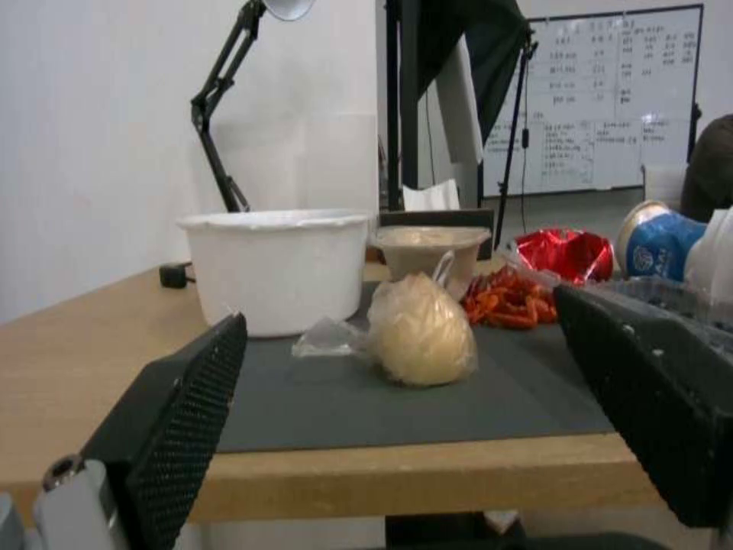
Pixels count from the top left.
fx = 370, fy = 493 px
### Please compare the point at (462, 496) and the point at (105, 461) and say which is nearer to the camera.
The point at (105, 461).

### Please compare the point at (272, 351) and the point at (594, 248) and say which is nearer to the camera.
The point at (272, 351).

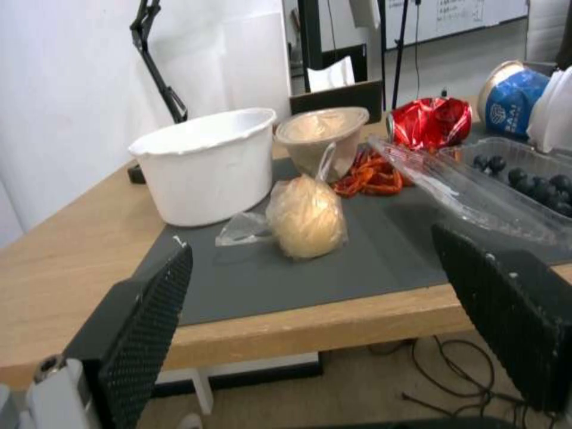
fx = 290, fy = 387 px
### Please compare the point at (216, 375) and the point at (231, 211) and say which is nearer to the camera.
The point at (231, 211).

### Please compare the point at (264, 234) and the point at (551, 381) and say which is nearer to the camera.
The point at (551, 381).

